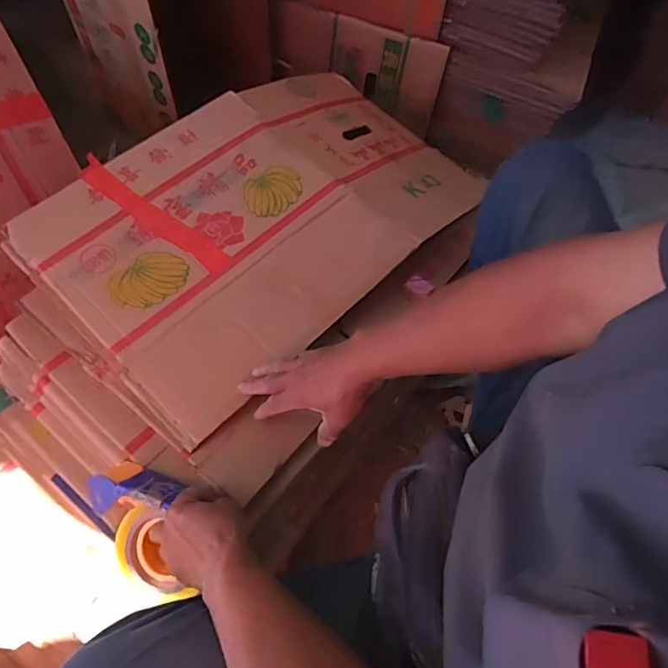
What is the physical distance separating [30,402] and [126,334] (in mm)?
158

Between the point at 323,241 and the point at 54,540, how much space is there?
1.736 ft

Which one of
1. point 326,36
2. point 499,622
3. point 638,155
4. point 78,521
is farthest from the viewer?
point 638,155

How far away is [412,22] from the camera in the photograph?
1.167 m

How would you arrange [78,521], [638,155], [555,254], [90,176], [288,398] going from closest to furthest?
[555,254], [288,398], [78,521], [90,176], [638,155]

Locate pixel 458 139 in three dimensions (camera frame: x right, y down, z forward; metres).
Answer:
(0.339, -0.533, 1.438)

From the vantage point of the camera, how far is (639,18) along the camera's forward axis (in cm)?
129.2

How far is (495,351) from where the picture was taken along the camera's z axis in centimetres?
42.1

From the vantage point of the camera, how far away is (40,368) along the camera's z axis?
66.5 centimetres

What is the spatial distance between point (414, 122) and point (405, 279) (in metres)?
0.579

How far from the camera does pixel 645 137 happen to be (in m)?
1.525

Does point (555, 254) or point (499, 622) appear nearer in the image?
point (499, 622)

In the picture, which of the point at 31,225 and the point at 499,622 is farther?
the point at 31,225

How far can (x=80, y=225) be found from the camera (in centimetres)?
71.4

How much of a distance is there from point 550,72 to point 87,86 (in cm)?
109.6

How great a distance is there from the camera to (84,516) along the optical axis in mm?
647

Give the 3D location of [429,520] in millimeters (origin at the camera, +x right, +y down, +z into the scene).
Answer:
(75, 147, 417)

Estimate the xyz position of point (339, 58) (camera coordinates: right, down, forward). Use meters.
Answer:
(0.012, -0.661, 1.252)

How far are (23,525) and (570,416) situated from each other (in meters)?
0.679

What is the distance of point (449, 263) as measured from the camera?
853 mm

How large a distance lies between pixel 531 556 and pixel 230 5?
4.500 feet

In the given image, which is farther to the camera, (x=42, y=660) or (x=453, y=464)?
(x=42, y=660)

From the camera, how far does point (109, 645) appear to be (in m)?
0.415
